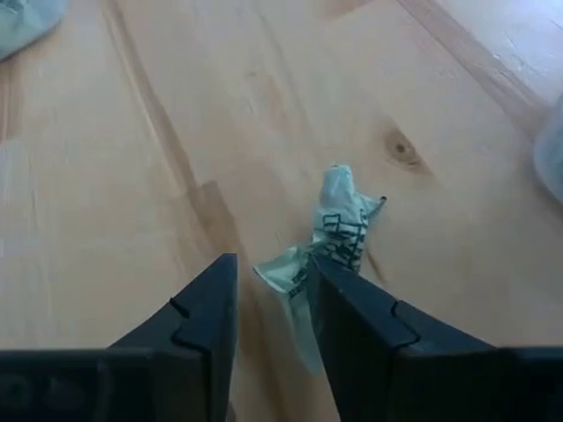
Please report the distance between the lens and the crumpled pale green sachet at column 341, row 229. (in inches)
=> 4.2 inches
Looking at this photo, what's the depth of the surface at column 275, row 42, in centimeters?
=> 15.8 centimeters
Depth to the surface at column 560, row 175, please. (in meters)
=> 0.111 meters
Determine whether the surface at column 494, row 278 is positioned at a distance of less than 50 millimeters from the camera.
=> no
